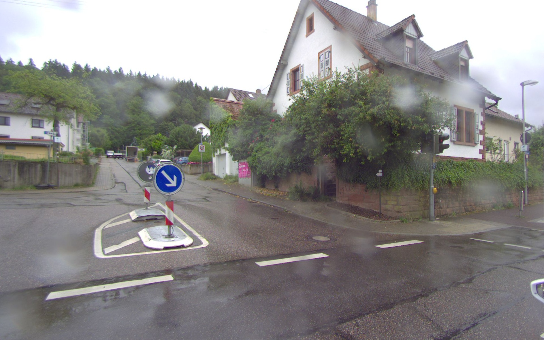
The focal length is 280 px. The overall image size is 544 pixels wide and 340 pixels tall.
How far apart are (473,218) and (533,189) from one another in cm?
1006

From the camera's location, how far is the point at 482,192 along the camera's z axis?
12842 millimetres

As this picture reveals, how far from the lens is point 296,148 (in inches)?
435

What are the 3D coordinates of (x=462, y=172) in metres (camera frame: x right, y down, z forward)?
(8.10, 0.03, 11.97)

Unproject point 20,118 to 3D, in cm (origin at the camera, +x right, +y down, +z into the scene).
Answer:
(-4137, -845, 4553)

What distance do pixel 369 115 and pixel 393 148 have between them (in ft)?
6.60

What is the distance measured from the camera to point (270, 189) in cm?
1557

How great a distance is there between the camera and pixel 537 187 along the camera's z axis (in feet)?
55.3

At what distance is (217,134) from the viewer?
25134 mm

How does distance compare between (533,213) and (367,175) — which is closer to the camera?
(367,175)

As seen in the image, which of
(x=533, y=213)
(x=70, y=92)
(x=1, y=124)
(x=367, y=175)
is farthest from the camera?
(x=1, y=124)

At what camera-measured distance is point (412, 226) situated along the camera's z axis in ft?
27.7

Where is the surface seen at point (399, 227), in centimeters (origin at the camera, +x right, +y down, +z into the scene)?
(371, 159, 829)

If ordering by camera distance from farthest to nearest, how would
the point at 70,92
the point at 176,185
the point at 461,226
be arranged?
the point at 70,92, the point at 461,226, the point at 176,185

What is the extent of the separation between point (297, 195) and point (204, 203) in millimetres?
7136

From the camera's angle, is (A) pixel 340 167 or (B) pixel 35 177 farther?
(B) pixel 35 177

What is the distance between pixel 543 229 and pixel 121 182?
11227 millimetres

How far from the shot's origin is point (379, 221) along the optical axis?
9446 mm

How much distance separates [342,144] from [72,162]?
52.1 feet

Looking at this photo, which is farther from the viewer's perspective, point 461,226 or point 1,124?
point 1,124

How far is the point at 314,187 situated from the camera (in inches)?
512

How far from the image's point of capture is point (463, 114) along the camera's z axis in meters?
16.7

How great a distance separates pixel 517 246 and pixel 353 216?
706cm
